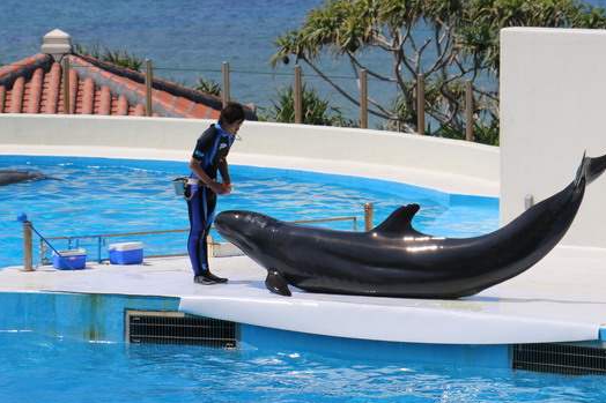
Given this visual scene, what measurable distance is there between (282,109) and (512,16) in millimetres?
4076

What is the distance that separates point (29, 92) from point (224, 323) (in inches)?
987

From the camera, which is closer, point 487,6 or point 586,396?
point 586,396

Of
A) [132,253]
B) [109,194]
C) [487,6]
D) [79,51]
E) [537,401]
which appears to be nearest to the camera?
[537,401]

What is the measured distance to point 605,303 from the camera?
14.6 meters

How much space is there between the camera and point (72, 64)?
4094cm

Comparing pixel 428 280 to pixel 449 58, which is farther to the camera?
pixel 449 58

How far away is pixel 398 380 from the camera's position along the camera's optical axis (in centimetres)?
1410

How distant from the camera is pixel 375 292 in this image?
1485 cm

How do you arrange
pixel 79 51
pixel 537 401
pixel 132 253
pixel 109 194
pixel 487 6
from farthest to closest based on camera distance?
pixel 79 51 > pixel 487 6 > pixel 109 194 > pixel 132 253 > pixel 537 401

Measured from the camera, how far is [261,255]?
15288mm

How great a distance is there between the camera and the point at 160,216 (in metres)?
25.2

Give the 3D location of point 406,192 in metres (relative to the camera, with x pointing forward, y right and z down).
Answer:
(26.99, 1.22, -0.11)

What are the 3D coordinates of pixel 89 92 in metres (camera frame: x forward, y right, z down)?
(39.19, -3.64, -1.85)

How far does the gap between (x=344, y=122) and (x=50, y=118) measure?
690 centimetres

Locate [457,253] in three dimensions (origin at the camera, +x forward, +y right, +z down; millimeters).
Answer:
(14436, 970, 327)

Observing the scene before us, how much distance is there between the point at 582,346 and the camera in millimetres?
13670

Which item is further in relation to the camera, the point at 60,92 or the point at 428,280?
the point at 60,92

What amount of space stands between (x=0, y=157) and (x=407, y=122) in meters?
12.6

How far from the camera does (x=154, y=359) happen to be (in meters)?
15.0

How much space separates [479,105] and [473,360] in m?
28.4

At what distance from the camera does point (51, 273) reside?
54.0 feet

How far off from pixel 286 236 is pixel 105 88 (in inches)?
968
